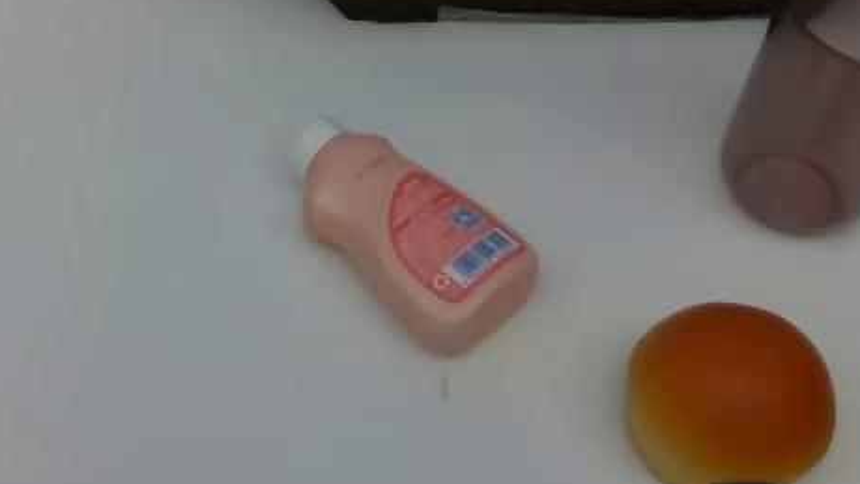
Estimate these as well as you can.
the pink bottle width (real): 1.8 in
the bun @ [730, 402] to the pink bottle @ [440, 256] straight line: 4.2 in
